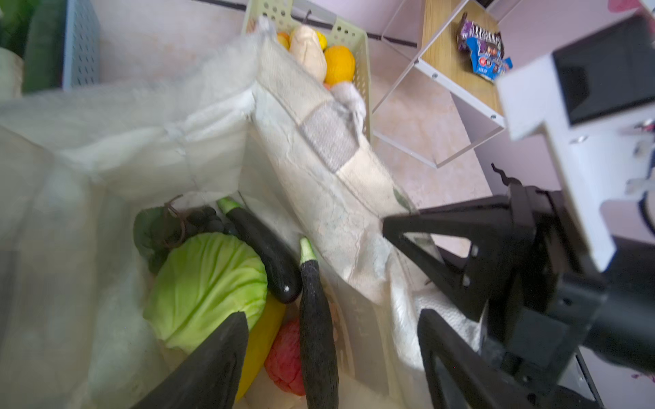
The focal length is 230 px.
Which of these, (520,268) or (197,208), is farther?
(197,208)

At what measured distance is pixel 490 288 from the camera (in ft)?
0.43

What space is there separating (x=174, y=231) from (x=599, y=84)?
320 millimetres

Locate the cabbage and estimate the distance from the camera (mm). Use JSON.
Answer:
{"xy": [209, 294], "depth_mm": 184}

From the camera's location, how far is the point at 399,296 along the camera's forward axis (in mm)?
172

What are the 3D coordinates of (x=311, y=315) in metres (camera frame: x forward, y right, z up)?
(0.240, -0.020, -0.118)

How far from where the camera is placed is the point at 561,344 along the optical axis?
0.314ft

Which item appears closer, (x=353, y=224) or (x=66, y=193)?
(x=66, y=193)

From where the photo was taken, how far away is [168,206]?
246mm

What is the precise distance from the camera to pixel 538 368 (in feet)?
0.34

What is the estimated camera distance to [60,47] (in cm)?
23.8

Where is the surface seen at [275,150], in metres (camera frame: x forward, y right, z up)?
(0.169, -0.041, 0.031)

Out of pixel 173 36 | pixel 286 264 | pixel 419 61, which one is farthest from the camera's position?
pixel 173 36

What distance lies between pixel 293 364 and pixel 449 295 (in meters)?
0.18

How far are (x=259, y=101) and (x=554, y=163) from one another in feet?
0.53

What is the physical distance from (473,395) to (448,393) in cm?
2.1

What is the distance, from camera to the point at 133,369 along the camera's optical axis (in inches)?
6.66

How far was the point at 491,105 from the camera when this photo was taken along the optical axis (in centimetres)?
37.3
